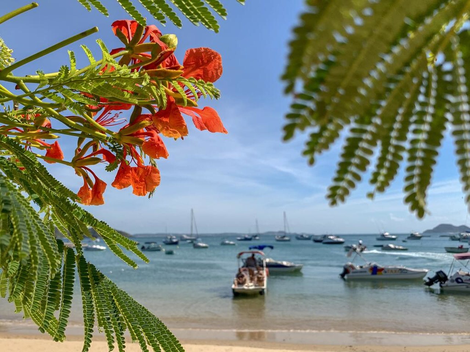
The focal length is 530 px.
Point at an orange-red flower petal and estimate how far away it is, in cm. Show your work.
Location: (205, 118)
Edges: (179, 107), (226, 130)
Span in the image = √((226 - 179)² + (130 - 107)²) = 52 px
Real span ≈ 5.0 cm
Depth = focal length · real span / span in the image = 530 · 5.0 / 52 = 51.0 cm
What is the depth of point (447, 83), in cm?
47.2
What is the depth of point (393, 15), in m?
0.468
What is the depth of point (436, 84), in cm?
47.2
